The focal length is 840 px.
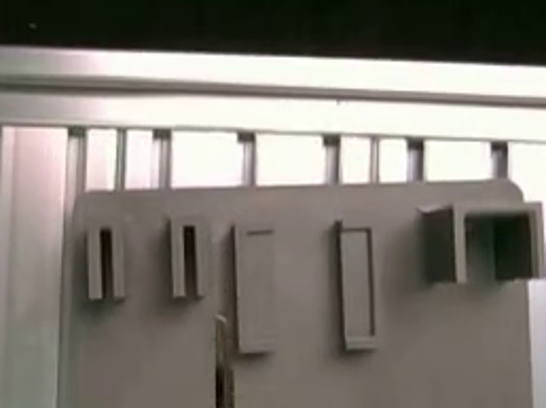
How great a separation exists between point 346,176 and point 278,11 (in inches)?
33.17

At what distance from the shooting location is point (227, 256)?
380 mm

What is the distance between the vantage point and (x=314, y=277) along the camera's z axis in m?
0.386

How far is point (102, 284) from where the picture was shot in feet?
1.160

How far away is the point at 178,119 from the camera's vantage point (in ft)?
1.281

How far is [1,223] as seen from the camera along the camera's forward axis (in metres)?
0.375

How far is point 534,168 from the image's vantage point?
411mm

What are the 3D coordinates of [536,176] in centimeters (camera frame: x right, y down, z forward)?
(12.2, -1.2, 41.1)

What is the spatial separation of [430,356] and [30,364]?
0.598 feet

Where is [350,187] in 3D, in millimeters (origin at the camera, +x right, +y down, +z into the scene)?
(34, -7, 392)

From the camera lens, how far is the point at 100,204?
1.235ft

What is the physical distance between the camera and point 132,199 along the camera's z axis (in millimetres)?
379

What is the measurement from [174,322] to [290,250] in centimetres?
6.2

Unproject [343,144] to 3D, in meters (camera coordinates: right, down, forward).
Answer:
(0.032, -0.027, 0.400)

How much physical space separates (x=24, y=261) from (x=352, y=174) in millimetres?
157

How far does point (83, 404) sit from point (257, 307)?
3.54 inches

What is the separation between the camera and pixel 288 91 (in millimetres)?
401

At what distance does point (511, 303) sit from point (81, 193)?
203 mm
